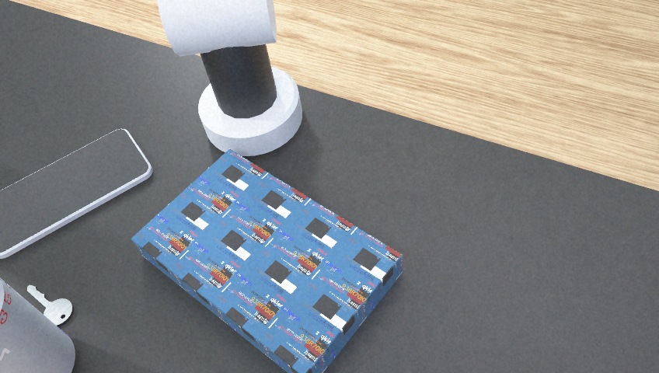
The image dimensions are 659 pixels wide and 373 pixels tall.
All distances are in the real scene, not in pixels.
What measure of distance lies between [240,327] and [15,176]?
318 mm

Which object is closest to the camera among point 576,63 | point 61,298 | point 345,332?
point 345,332

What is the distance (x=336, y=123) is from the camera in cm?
59.1

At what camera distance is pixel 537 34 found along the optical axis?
5.223ft

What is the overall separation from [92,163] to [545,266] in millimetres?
435

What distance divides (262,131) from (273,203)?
8.4 centimetres

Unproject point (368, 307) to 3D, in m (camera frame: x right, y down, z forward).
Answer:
(0.031, 0.094, 0.452)

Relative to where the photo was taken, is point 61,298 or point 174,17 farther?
point 61,298

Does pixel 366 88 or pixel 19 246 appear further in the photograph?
pixel 366 88

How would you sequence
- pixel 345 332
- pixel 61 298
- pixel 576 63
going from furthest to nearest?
1. pixel 576 63
2. pixel 61 298
3. pixel 345 332

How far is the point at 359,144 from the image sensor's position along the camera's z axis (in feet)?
1.87

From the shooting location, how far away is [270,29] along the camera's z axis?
1.541 feet

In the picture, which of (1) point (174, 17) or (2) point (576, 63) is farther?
(2) point (576, 63)

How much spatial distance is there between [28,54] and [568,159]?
1.11 m

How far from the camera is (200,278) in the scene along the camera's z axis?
0.46m

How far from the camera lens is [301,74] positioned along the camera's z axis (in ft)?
5.21

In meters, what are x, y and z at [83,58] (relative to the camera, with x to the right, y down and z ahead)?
(-0.294, -0.153, 0.694)

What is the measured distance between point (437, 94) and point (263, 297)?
1144 mm

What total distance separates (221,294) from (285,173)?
0.490 feet

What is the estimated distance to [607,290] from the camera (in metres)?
0.46

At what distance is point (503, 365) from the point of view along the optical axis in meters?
0.43

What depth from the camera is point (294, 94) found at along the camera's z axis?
57.2cm

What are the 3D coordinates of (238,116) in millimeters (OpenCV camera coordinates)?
(-87, -67, 558)
